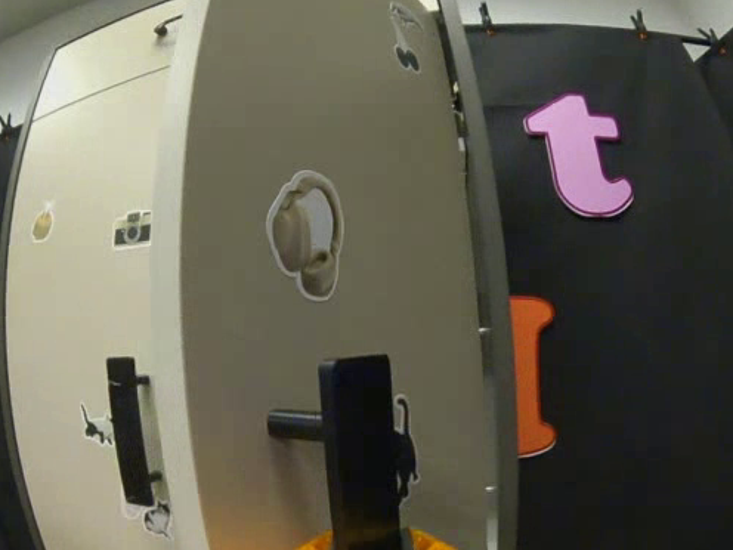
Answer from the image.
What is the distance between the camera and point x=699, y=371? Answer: The depth is 70.5 centimetres.
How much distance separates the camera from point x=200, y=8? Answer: Somewhere near 16.0 centimetres.
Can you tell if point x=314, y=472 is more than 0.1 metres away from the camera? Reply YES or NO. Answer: YES
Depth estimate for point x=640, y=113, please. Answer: 87.4 centimetres from the camera.
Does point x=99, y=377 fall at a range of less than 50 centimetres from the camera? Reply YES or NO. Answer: YES
